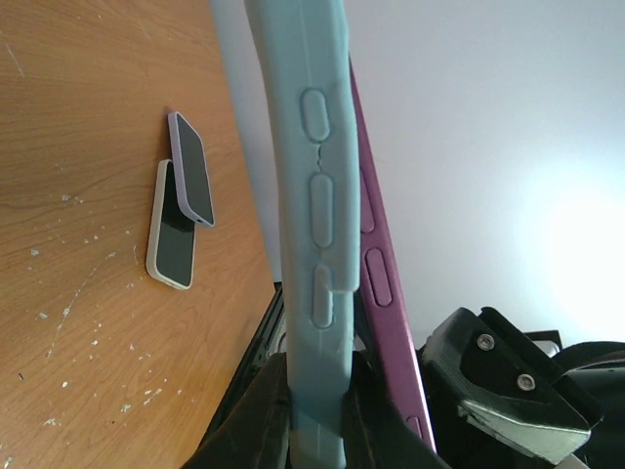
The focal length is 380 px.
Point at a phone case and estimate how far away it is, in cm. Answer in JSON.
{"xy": [300, 34], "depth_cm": 5.2}
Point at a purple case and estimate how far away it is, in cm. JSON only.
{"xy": [381, 287], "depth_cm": 8.0}
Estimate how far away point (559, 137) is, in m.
0.721
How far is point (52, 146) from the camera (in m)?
0.305
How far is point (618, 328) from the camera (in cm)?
80.2
